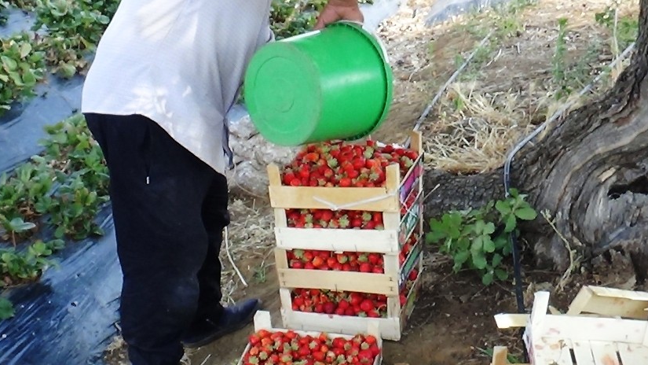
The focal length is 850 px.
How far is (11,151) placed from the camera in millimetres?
5167

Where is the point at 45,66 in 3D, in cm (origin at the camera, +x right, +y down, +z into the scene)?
(-200, -83, 603)

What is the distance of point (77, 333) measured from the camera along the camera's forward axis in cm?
379

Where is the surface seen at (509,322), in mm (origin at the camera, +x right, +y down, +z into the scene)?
(637, 485, 2964)

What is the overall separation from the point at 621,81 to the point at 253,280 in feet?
6.50

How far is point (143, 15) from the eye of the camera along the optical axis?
9.46 ft

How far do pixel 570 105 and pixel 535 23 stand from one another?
218 cm

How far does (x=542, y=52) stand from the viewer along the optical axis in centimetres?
592

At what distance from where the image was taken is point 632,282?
11.5 ft

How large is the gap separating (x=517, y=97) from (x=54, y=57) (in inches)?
129

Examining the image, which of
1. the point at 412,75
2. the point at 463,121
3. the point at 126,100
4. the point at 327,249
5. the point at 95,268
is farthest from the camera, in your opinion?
the point at 412,75

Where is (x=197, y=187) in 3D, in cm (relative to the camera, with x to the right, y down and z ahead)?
(-46, 2, 308)

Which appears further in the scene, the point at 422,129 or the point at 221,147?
the point at 422,129

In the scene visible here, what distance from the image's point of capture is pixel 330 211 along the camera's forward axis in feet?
11.3

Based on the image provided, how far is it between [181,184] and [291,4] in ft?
15.1

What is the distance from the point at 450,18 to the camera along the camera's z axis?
24.1 ft

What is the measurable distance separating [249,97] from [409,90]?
318cm

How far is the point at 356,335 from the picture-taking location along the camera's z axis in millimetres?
3463

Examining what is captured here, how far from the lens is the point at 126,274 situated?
318 cm

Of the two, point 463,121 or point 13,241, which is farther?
point 463,121

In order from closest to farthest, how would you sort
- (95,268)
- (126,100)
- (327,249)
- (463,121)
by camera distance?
(126,100) < (327,249) < (95,268) < (463,121)

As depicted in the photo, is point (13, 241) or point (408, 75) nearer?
point (13, 241)

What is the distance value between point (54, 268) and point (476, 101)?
8.82 feet
